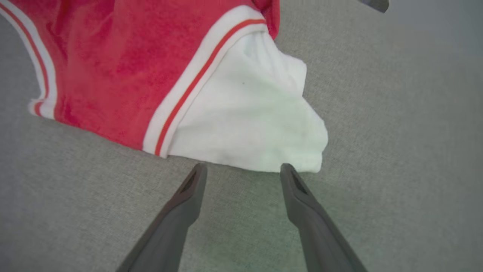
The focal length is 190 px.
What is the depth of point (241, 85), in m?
0.131
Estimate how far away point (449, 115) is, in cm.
19.4
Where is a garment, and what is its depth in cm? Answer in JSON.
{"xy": [113, 56], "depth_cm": 12.5}
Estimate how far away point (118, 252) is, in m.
0.124
